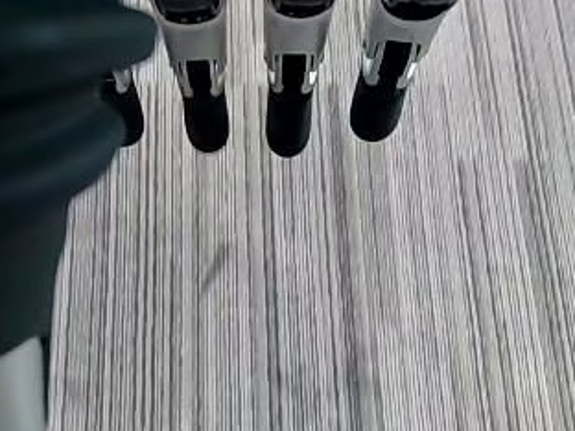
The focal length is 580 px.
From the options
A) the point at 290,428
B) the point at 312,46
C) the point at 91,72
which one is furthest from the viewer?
the point at 290,428

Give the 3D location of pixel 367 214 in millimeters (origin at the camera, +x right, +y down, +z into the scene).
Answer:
(71, 0, 537)

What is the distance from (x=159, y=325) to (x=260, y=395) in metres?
0.101

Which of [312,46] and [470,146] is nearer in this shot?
[312,46]

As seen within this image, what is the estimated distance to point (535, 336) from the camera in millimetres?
516

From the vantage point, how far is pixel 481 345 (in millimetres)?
507

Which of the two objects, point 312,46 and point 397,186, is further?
point 397,186

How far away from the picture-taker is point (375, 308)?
50.6 centimetres

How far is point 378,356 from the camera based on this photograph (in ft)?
1.612

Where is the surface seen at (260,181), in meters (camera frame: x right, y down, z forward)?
(-0.025, -0.030, 0.528)

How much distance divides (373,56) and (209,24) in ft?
0.143

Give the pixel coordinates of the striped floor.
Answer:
(564, 269)

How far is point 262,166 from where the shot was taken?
1.753 feet

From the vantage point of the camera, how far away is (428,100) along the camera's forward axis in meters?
0.590

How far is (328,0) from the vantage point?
13.7 centimetres

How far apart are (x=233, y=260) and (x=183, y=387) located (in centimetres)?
11.5

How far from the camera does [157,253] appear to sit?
1.603 feet

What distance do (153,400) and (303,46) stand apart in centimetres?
36.4
